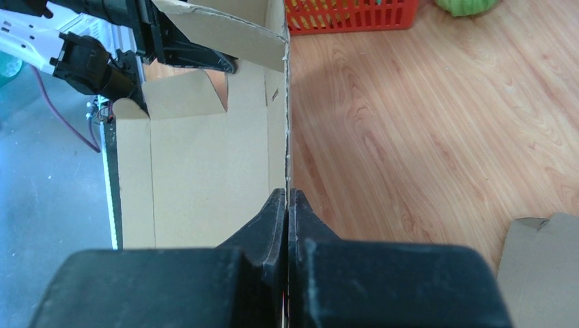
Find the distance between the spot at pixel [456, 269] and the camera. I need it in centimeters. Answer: 3.2 centimetres
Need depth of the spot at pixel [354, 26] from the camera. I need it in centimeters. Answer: 45.4 centimetres
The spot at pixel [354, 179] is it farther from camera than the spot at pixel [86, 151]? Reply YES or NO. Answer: NO
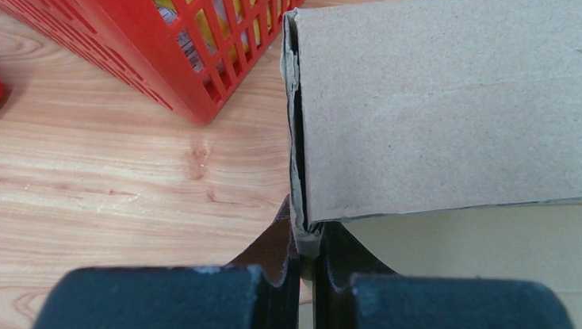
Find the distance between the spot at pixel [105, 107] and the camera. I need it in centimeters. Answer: 29.0 centimetres
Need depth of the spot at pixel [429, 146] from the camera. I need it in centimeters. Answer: 9.2 centimetres
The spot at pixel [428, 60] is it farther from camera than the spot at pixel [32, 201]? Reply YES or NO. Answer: NO
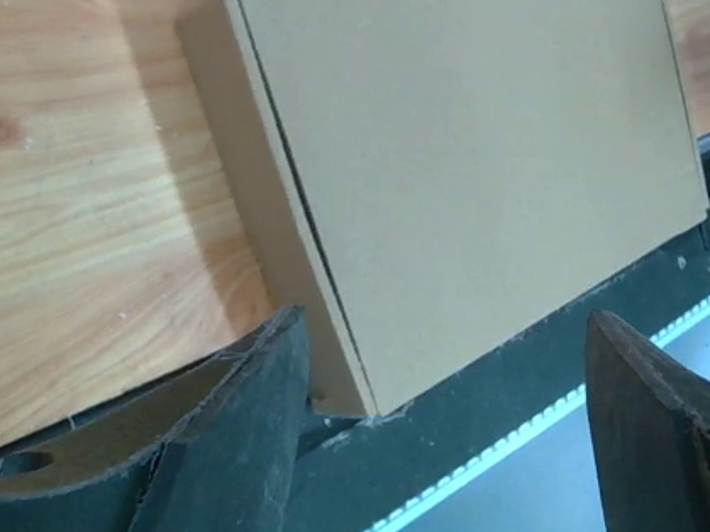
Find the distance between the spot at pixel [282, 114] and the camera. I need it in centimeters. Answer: 28.5 centimetres
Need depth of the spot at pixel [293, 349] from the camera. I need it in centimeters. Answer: 13.5 centimetres
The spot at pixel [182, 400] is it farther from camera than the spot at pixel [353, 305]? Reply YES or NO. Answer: NO
